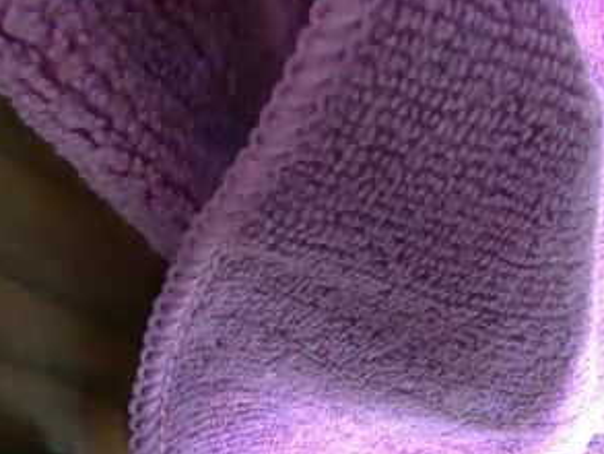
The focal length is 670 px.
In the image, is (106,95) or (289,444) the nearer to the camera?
(106,95)

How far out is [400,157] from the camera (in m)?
0.08

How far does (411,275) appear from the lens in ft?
0.31

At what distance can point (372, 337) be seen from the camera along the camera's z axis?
0.10 metres

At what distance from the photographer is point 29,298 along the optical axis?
87 millimetres

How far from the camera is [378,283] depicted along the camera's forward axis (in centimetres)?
9.3

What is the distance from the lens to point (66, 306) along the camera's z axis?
0.297ft

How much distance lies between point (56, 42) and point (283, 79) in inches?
0.96

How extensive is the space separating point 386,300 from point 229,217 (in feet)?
0.09

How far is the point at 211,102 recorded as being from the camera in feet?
0.28

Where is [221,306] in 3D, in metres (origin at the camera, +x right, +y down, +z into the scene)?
(-0.010, 0.010, 0.087)

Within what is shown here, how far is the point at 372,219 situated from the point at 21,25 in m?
0.05

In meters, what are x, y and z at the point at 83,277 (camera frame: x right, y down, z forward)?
(-0.030, 0.007, 0.091)

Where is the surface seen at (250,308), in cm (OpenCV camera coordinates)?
(-0.7, 1.1, 8.8)

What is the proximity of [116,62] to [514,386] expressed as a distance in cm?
8.0

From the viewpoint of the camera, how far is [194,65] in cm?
8.4

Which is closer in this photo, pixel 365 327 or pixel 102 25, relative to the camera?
pixel 102 25

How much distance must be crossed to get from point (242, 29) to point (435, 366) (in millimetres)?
58

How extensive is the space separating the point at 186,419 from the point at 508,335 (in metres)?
0.05

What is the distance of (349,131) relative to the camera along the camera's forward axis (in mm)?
79
